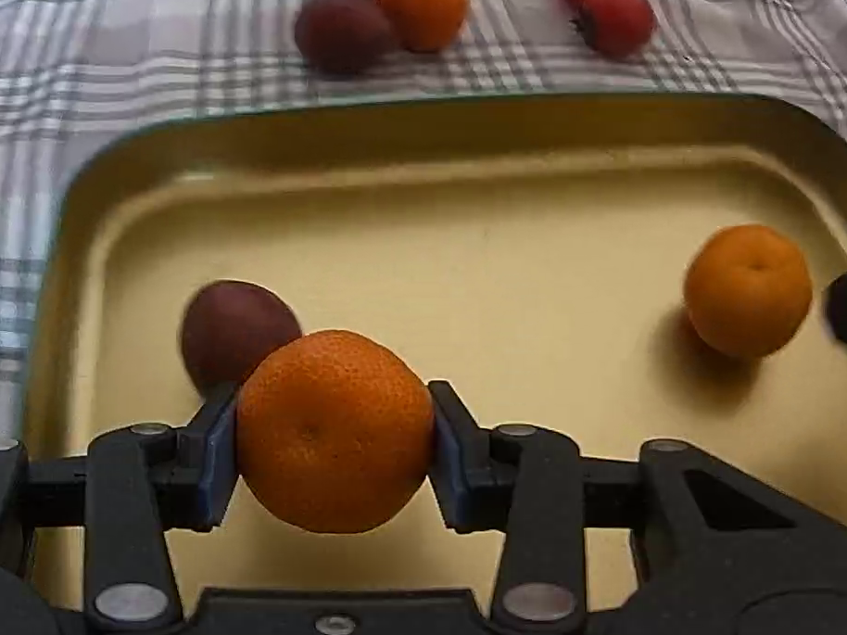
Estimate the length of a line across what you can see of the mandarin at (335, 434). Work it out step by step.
Actual span ≈ 4.0 cm
Edges: (335, 330), (335, 533)
Apparent span = 533 - 330 = 203 px
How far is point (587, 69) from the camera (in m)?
0.282
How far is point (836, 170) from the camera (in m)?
0.240
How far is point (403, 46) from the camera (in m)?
0.288
